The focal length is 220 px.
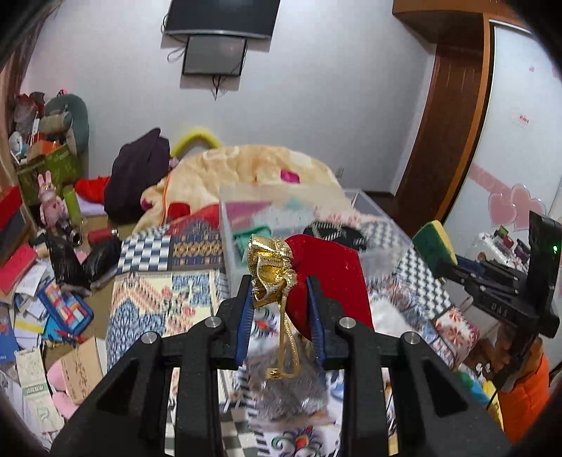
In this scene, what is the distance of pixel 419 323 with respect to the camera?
0.251 metres

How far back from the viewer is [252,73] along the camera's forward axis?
123.1cm

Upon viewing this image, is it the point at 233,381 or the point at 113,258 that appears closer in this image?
the point at 233,381

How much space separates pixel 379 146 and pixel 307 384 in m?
2.248

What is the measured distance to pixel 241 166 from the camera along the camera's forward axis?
0.807 metres

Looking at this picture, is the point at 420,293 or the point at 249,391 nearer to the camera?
the point at 249,391

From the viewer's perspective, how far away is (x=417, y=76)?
60.29 inches

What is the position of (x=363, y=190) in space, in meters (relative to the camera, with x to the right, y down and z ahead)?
(0.908, -0.404, 2.249)

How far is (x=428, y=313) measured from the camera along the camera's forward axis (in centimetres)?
26.6

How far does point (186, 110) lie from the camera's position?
1241mm

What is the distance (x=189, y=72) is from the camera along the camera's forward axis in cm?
103.4

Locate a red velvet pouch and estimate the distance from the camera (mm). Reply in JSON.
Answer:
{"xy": [327, 278], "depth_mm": 132}

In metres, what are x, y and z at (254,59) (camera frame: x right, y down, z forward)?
(-0.192, -1.169, 1.166)

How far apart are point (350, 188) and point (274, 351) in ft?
7.095

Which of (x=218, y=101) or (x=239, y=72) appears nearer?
(x=239, y=72)

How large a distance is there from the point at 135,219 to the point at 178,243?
1.827 ft

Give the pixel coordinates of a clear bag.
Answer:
(288,383)

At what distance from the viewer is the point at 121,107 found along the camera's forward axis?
3.344ft

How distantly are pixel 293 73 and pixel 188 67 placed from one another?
761 millimetres
